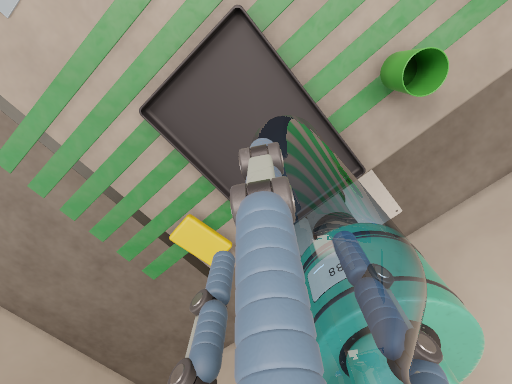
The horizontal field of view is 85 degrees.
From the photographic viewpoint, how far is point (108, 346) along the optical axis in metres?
2.066

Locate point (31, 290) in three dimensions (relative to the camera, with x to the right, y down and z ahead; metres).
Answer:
(-1.478, 0.648, 1.831)

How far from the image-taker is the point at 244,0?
0.502m

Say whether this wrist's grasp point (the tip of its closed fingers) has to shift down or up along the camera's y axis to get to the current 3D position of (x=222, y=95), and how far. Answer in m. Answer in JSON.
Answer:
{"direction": "up", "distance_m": 0.220}

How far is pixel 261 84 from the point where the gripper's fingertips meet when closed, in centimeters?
45.2

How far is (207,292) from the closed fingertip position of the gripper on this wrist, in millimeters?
56

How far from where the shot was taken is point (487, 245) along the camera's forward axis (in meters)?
1.298

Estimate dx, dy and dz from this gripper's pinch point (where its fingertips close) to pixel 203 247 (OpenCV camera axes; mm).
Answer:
(-147, 118, 533)

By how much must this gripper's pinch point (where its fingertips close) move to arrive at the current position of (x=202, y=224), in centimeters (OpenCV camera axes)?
(-14.6, 5.7, 51.2)

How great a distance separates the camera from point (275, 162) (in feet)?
0.385

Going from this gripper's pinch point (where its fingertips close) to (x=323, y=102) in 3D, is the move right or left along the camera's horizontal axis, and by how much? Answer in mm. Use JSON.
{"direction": "right", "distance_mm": 127}

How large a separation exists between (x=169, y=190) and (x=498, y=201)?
1623 mm

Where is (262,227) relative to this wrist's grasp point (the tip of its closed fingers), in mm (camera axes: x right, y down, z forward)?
(-12, -15, -107)

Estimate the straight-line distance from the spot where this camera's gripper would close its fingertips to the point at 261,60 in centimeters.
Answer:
45.9

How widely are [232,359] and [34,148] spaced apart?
1.768m

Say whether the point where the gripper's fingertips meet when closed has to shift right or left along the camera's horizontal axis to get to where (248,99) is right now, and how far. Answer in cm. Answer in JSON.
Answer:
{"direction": "left", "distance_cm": 2.9}

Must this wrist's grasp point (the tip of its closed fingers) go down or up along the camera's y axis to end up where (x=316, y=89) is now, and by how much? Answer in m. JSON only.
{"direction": "up", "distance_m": 0.231}

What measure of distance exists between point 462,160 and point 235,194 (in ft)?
5.752

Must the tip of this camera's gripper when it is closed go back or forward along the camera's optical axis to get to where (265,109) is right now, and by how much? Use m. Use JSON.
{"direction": "forward", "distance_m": 0.405}

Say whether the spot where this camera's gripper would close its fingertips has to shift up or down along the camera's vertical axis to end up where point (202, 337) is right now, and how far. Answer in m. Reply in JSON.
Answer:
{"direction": "down", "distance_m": 0.047}
